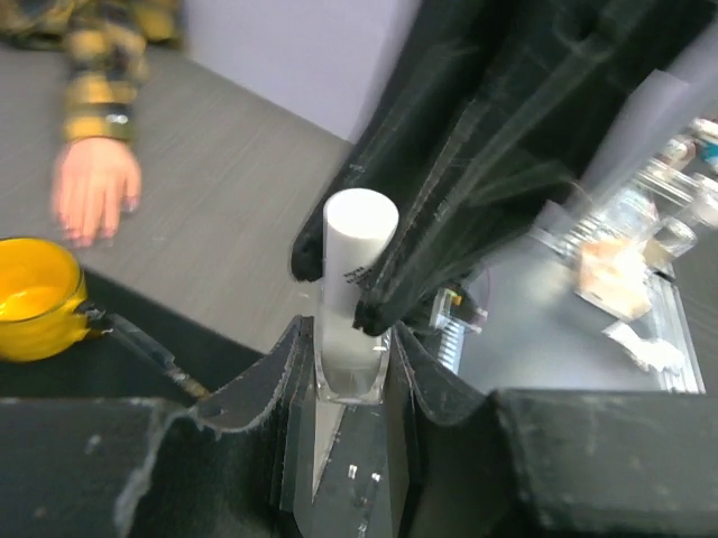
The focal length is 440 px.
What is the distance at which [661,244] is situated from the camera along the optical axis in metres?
0.837

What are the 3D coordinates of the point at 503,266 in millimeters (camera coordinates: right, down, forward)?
(244, -9, 750)

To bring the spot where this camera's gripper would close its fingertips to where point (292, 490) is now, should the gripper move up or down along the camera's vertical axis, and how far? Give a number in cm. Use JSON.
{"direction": "down", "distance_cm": 2.3}

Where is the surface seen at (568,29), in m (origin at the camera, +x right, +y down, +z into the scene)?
(0.045, -0.052, 0.094)

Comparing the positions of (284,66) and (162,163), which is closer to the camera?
(162,163)

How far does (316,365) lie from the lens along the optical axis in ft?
0.402

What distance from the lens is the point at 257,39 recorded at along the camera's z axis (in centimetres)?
75.9

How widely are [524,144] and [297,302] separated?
47.8 cm

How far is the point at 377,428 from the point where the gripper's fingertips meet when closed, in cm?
38.8

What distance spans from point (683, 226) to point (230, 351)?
0.830 meters

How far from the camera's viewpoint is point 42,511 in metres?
0.028

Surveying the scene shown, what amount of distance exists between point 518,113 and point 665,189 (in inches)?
49.58

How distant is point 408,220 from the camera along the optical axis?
10.3 centimetres

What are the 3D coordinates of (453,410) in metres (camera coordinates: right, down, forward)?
(0.015, 0.023, 0.072)

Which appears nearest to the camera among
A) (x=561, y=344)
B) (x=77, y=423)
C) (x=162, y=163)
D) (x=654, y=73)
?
(x=77, y=423)

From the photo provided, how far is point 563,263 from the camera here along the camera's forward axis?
0.820m

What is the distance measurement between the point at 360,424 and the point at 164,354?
0.225 metres

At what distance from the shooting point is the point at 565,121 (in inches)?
4.12

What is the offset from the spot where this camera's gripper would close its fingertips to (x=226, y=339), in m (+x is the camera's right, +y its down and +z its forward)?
(-0.146, 0.057, 0.340)

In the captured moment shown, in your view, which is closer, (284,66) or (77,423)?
(77,423)

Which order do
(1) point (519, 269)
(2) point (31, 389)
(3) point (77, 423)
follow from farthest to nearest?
(1) point (519, 269) > (2) point (31, 389) > (3) point (77, 423)

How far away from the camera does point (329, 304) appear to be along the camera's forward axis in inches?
4.42

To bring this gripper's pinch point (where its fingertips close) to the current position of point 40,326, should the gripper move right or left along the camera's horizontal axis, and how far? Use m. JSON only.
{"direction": "left", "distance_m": 0.264}

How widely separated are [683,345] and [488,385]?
476mm

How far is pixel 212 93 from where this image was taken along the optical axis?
0.737m

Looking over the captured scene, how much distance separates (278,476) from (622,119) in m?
0.118

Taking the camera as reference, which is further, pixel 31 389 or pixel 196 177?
pixel 196 177
